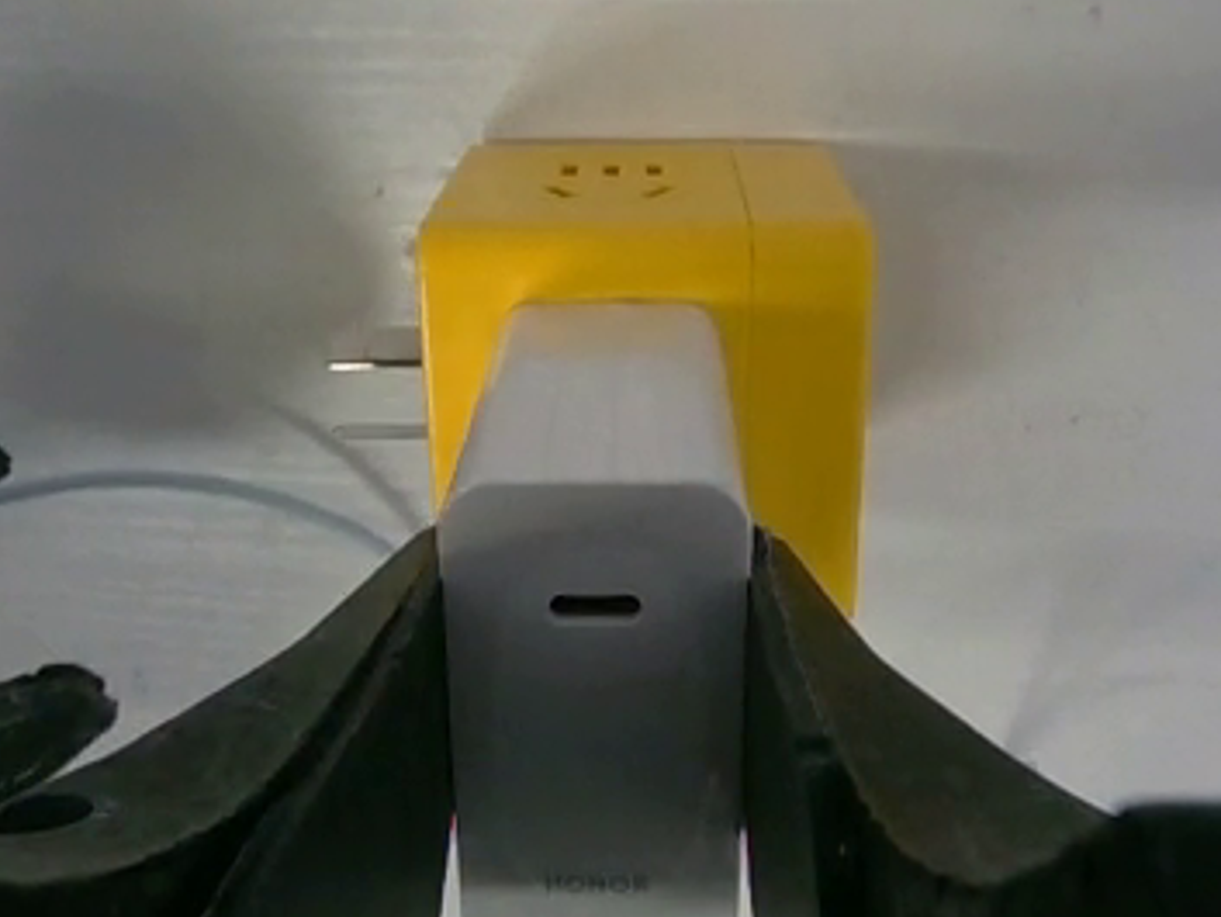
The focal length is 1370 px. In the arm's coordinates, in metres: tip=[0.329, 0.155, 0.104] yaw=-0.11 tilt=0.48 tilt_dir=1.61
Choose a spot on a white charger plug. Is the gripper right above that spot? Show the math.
White charger plug: at (596, 679)
Going straight down, the gripper lands at: (601, 563)
Offset right in the picture ~ 0.003 m
Offset up in the picture ~ 0.002 m
Picture right, in the arm's axes = (cos(yaw), sin(yaw)) = (cos(-0.11), sin(-0.11)) = (0.994, -0.110)
Picture up, in the arm's axes = (-sin(yaw), cos(yaw)) = (0.110, 0.994)
Move = offset right * picture right + offset up * picture up = 0.003 * (0.994, -0.110) + 0.002 * (0.110, 0.994) = (0.003, 0.002) m
Goal = tip + move = (0.329, 0.155) + (0.003, 0.002) = (0.332, 0.157) m
Distance to move = sqrt(0.003**2 + 0.002**2) = 0.004 m
Lined up (within 0.02 m)? 0.004 < 0.02, so yes
